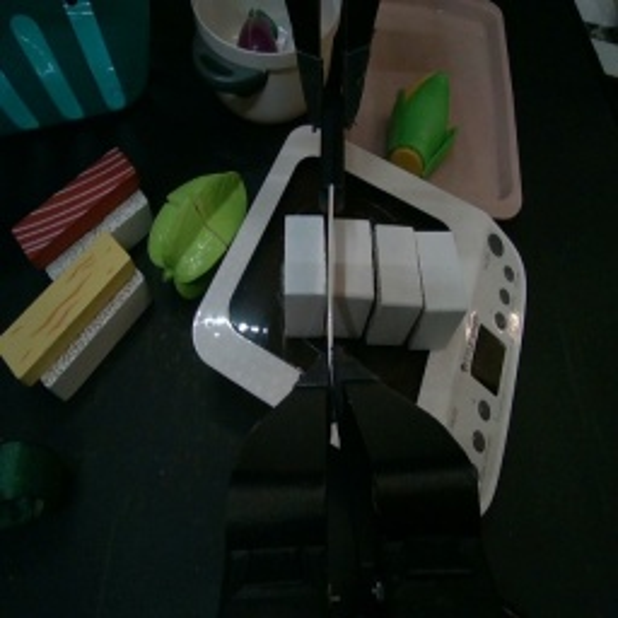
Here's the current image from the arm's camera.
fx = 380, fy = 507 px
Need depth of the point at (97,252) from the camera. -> about 22.0 cm
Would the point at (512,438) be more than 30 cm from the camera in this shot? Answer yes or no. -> no
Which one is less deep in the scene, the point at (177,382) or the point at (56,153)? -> the point at (177,382)
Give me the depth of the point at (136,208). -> about 24.5 cm
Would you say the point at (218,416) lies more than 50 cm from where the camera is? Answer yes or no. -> no
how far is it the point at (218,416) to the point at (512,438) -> about 18.0 cm
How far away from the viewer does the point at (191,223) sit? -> about 22.8 cm
